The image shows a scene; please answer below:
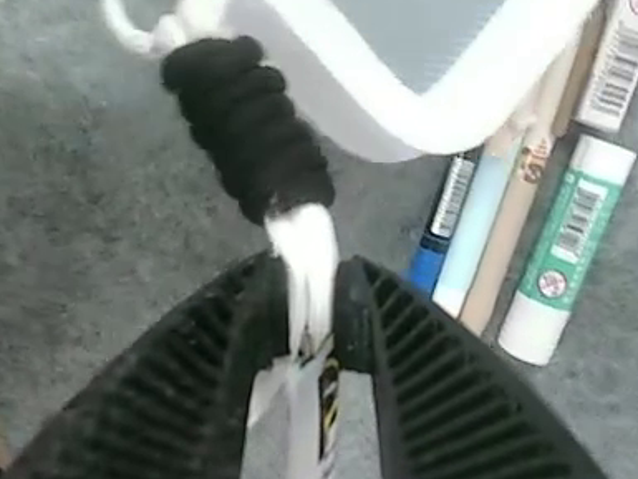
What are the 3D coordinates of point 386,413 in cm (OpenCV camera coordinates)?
(0.9, 2.2, 9.9)

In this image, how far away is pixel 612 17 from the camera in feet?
0.752

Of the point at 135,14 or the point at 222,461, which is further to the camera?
the point at 135,14

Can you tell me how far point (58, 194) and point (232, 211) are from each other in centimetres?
5.9

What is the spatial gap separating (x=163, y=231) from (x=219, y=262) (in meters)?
0.022

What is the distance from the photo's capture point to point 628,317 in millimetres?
269

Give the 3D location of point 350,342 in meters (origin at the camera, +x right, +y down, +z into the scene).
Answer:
(0.005, 0.017, 0.125)

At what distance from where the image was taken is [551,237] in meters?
0.250

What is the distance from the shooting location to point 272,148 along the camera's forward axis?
5.00 inches

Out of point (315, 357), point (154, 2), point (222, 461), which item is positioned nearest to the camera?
point (222, 461)

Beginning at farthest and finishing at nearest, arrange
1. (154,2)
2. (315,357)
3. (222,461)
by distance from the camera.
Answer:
1. (154,2)
2. (315,357)
3. (222,461)

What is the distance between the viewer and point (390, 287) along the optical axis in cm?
12.5

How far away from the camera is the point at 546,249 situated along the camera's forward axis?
0.251 m

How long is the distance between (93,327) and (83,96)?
8.1 centimetres

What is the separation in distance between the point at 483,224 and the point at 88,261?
0.447 ft

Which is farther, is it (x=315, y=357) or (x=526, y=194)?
(x=526, y=194)

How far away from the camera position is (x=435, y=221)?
0.837ft

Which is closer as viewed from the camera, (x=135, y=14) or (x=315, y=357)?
(x=315, y=357)

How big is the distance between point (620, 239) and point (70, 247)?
7.54 inches

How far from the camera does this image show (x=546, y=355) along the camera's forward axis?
0.259 m

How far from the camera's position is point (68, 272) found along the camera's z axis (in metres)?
0.269

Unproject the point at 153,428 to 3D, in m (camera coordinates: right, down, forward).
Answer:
(-0.020, 0.023, 0.095)
